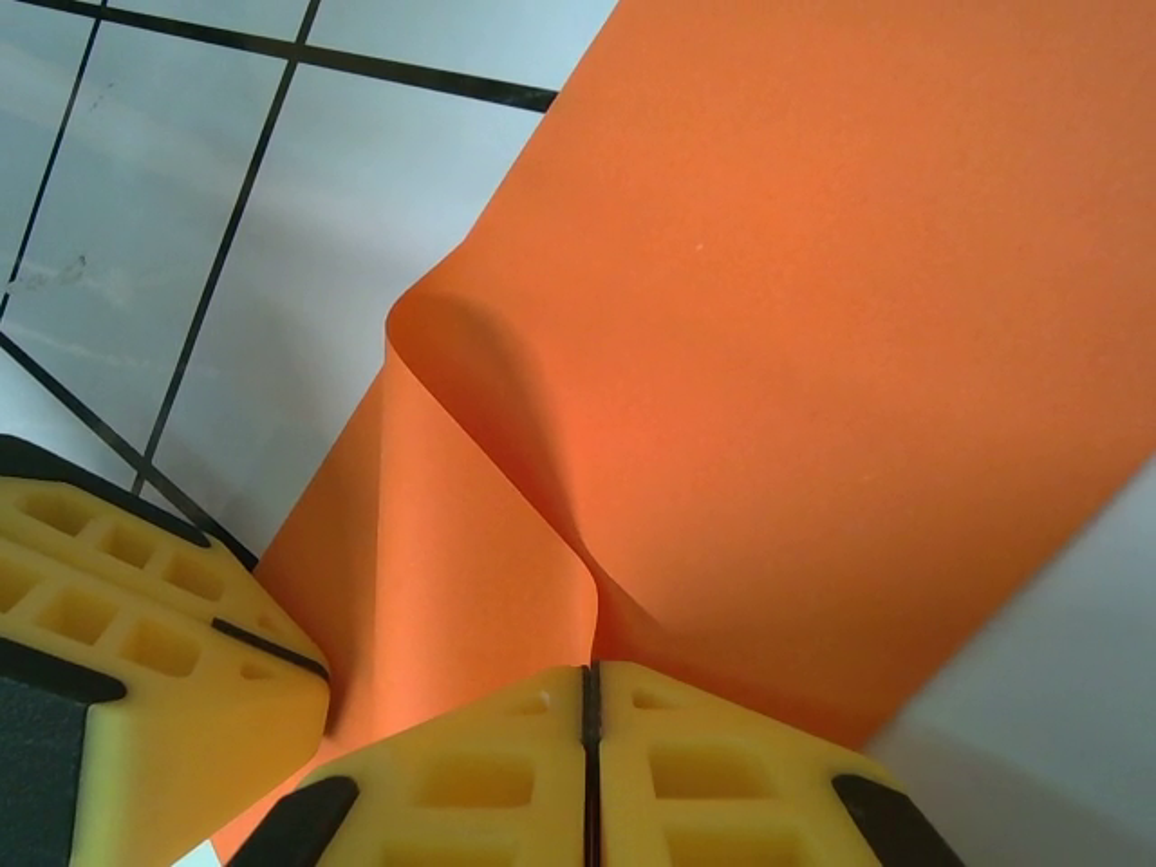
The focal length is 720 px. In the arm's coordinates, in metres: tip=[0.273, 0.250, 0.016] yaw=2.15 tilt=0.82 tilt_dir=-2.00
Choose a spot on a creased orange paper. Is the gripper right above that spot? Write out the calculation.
Creased orange paper: pixel (781, 360)
Spot straight below the gripper: (616, 697)
Gap right in the image ≈ 0.027 m
Gap up in the image ≈ 0.043 m
Image right, in the arm's axes = (cos(yaw), sin(yaw)) = (cos(2.15), sin(2.15)) = (-0.547, 0.837)
Image up, in the arm's axes = (-sin(yaw), cos(yaw)) = (-0.837, -0.547)
Move = gap right · image right + gap up · image up = 0.027 · (-0.547, 0.837) + 0.043 · (-0.837, -0.547) = (-0.051, -0.001) m
Goal = tip + move = (0.273, 0.250) + (-0.051, -0.001) = (0.222, 0.249) m
Distance to move = √((-0.051)² + (-0.001)²) = 0.051 m
Lined up (within 0.02 m)? 0.051 ≥ 0.02, so no
